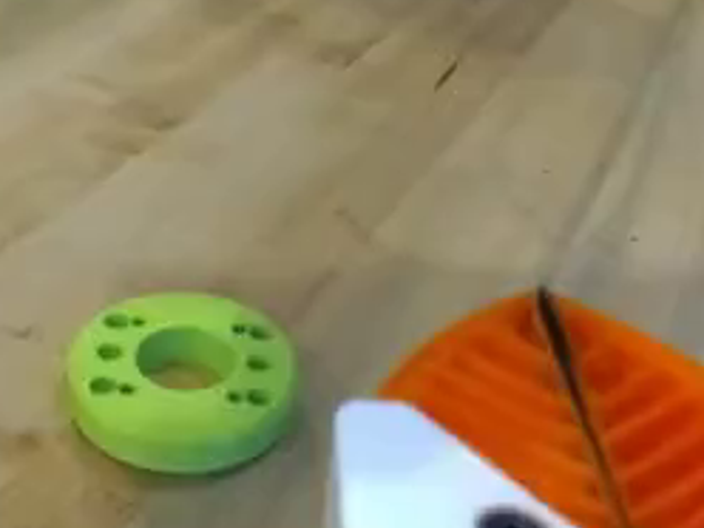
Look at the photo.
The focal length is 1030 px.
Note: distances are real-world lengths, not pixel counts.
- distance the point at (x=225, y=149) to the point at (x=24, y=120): 11.5 cm
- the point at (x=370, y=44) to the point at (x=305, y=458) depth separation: 32.6 cm
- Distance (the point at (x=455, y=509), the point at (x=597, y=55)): 67.5 cm
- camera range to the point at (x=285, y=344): 40.9 cm
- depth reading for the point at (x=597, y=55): 75.3 cm
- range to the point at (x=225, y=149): 57.5 cm
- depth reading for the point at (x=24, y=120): 57.1 cm
